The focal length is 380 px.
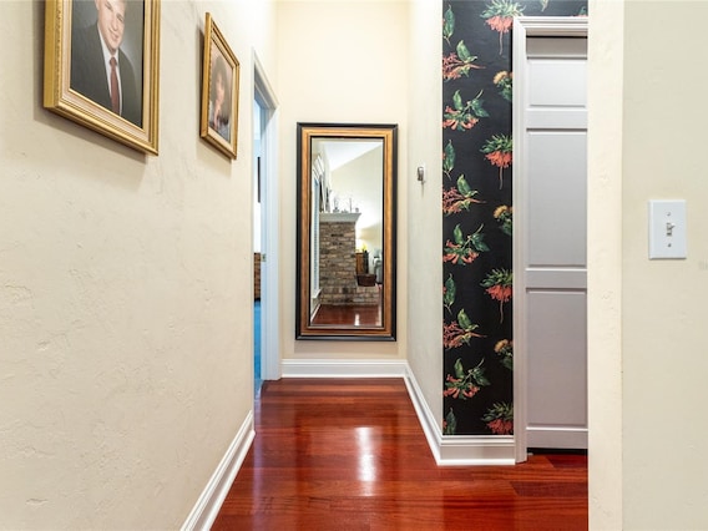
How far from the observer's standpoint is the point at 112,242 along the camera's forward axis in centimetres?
88

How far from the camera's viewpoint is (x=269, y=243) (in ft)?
9.99

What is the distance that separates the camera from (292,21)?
3.12 metres

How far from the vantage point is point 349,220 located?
3186mm

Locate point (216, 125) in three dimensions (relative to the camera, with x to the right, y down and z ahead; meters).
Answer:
(-0.57, -0.57, 1.55)

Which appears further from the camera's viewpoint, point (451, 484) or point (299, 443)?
point (299, 443)

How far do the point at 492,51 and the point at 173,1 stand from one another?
1451mm

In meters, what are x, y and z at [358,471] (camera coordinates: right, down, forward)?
(0.02, 1.00, 1.85)

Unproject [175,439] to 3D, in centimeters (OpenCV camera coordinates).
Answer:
(-57, 55, 120)

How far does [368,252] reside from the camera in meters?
3.21

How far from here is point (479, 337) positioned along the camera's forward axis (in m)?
1.93

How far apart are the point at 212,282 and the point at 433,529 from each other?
131 centimetres

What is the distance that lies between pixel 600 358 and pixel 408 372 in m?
2.28

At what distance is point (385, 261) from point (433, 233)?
1117 mm

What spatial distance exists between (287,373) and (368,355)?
2.27 ft

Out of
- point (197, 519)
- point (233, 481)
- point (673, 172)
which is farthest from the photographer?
point (233, 481)

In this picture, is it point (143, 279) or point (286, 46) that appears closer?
point (143, 279)

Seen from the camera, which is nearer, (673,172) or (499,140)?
(673,172)

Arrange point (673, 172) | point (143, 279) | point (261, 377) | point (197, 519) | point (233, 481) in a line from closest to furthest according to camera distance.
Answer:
point (673, 172) < point (143, 279) < point (197, 519) < point (233, 481) < point (261, 377)

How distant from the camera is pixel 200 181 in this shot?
56.1 inches

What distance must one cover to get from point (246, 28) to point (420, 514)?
250 centimetres

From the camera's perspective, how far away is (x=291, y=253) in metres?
3.18

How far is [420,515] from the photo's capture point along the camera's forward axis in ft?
5.16
